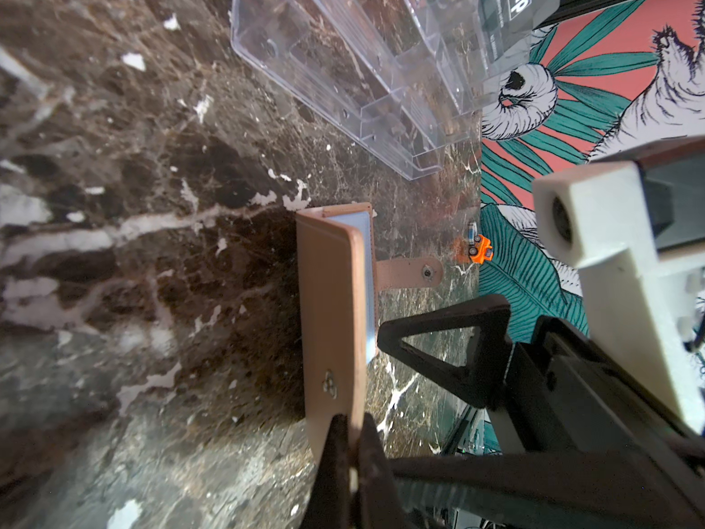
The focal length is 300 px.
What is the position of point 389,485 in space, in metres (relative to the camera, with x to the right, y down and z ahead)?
(0.008, 0.045, 0.067)

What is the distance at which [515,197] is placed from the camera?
26.14 inches

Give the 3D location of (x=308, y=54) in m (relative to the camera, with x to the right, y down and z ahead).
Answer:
(-0.023, -0.104, 0.158)

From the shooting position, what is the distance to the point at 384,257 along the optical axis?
0.24 m

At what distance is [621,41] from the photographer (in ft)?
1.89

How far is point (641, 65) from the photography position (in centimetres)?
56.0

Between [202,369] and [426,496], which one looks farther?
[202,369]

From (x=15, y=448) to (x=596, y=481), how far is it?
5.63 inches

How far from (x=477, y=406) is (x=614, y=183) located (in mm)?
145

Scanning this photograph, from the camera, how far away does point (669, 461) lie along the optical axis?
0.271 feet

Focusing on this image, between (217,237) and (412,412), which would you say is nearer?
(217,237)

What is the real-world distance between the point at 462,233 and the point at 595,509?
0.44 meters

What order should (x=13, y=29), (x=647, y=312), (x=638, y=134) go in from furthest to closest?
(x=638, y=134), (x=647, y=312), (x=13, y=29)

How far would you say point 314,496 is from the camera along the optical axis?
0.07 m

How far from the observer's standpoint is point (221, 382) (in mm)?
119

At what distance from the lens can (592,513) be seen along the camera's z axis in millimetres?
73

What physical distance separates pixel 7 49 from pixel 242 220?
0.239 ft
